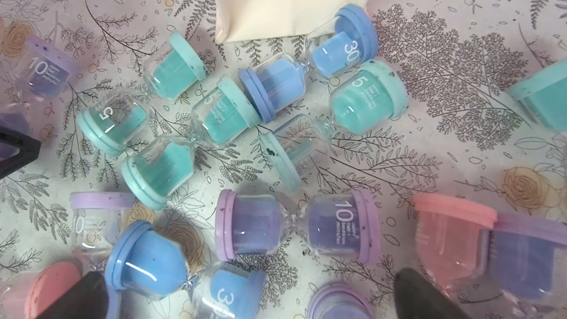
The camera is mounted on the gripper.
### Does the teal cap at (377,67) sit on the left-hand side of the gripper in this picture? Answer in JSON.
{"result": false}

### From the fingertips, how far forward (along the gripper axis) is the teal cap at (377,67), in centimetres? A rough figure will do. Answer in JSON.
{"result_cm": 13}

